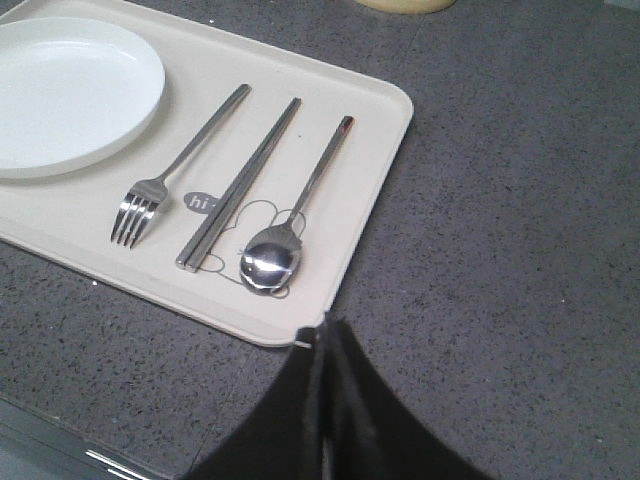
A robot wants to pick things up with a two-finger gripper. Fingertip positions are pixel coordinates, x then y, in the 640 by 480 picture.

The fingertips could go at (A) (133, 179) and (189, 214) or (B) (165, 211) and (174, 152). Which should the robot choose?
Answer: A

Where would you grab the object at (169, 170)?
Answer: [[168, 155], [200, 168]]

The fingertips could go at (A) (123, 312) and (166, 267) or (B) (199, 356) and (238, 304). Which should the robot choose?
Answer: B

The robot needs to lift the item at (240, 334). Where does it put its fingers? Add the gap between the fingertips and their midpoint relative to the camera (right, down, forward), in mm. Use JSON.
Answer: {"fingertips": [[197, 344], [219, 307]], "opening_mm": 26, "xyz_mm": [-64, 58, 295]}

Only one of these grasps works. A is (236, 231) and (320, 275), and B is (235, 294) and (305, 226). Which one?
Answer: A

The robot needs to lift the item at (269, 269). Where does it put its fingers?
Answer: [[244, 236], [311, 266]]

